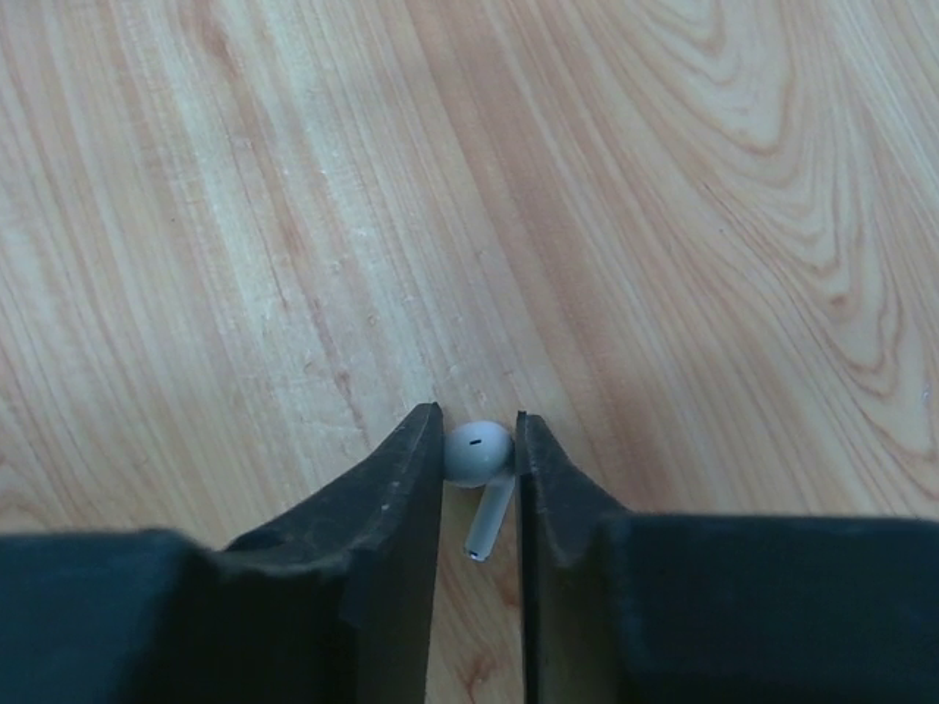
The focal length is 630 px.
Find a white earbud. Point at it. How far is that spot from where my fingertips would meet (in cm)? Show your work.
Where the fingertips would meet: at (479, 424), depth ~ 14.9 cm
White earbud: at (477, 440), depth ~ 14.7 cm
Forward = object depth - fingertip depth = 14.7 - 14.9 = -0.2 cm
Right of the fingertips ~ 0.0 cm
Down from the fingertips ~ 0.3 cm
Distance = sqrt(forward**2 + right**2 + down**2) = sqrt((-0.2)**2 + 0.0**2 + 0.3**2) = 0.4 cm
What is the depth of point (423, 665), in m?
0.12
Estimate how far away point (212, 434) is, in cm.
14.9
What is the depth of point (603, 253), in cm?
16.1
